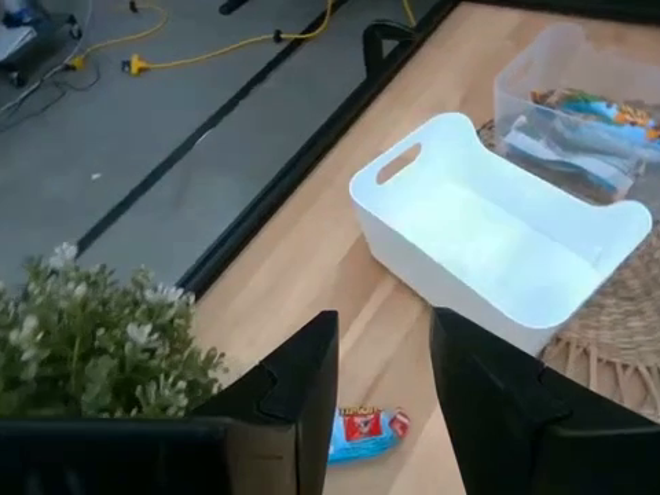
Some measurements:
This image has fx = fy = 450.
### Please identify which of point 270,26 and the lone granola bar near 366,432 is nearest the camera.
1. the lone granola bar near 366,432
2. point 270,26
1.

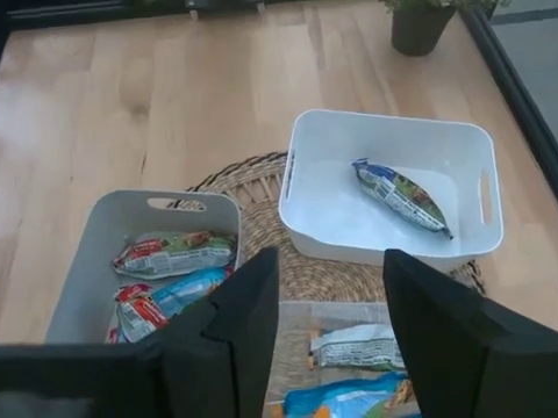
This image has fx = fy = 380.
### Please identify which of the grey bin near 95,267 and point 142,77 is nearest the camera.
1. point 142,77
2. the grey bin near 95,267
2.

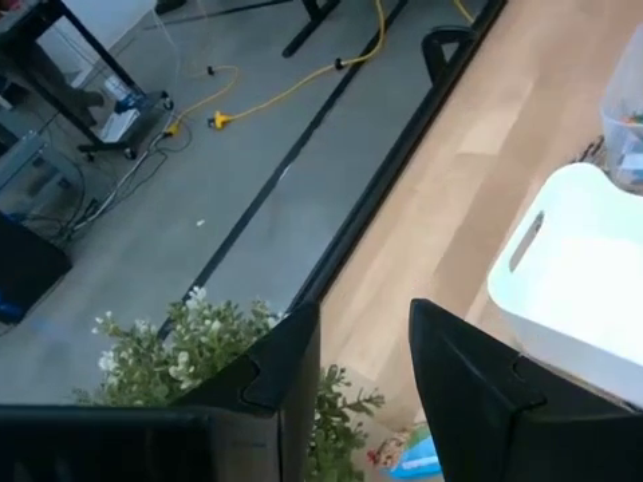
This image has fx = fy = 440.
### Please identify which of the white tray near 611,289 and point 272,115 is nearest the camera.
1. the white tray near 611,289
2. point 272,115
1.

